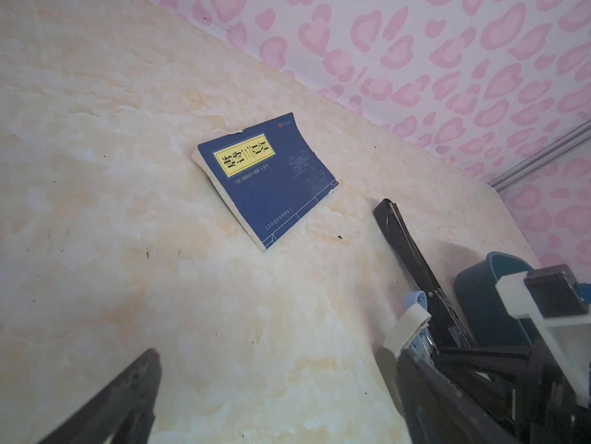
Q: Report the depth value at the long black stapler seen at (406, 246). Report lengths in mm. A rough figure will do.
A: around 378 mm
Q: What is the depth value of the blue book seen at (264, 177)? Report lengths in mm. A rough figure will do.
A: around 309 mm
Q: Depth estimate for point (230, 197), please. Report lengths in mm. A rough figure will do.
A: around 265 mm
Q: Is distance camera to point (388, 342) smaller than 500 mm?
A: yes
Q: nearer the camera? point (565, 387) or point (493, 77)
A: point (565, 387)
